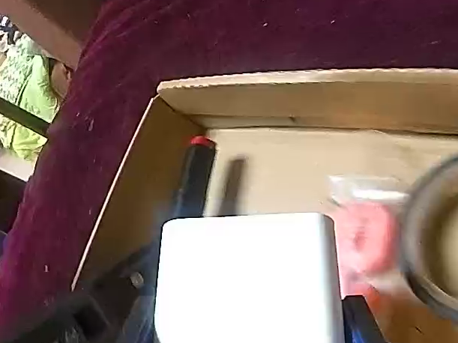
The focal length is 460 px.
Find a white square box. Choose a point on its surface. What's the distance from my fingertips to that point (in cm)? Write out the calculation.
Where the fingertips would meet: pixel (250, 316), depth ≈ 12.9 cm
White square box: pixel (248, 303), depth ≈ 10.2 cm
Ahead = object depth − fingertip depth = 10.2 − 12.9 = -2.7 cm
Right of the fingertips ≈ -0.1 cm
Down from the fingertips ≈ -1.1 cm
Straight-line distance = √(ahead² + right² + down²) = √((-2.7)² + (-0.1)² + (-1.1)²) = 2.9 cm
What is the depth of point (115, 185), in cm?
22.0
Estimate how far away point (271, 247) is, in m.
0.109
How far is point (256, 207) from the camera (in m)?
0.202
